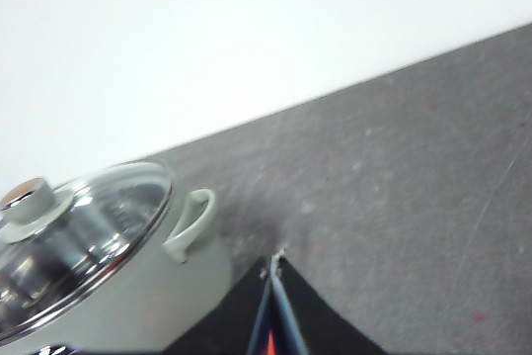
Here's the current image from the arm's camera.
From the camera's view, does the lid add to the count of things on the gripper's right side? no
Suppose you stand behind the camera facing the same way. Which shoulder, right or left, is the pot seen at <69, 267> closer to? left
